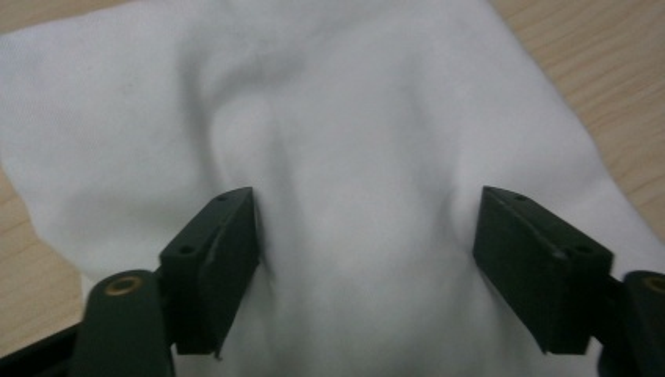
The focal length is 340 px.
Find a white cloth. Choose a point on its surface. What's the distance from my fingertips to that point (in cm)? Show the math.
Where the fingertips would meet: at (361, 211), depth ≈ 11.4 cm
White cloth: at (366, 107), depth ≈ 10.4 cm
Ahead = object depth - fingertip depth = 10.4 - 11.4 = -1.0 cm
Right of the fingertips ≈ 0.1 cm
Down from the fingertips ≈ -3.2 cm
Distance = sqrt(ahead^2 + right^2 + down^2) = sqrt((-1.0)^2 + 0.1^2 + (-3.2)^2) = 3.4 cm
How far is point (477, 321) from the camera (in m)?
0.085
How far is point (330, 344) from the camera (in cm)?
8.4
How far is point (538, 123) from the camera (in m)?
0.117
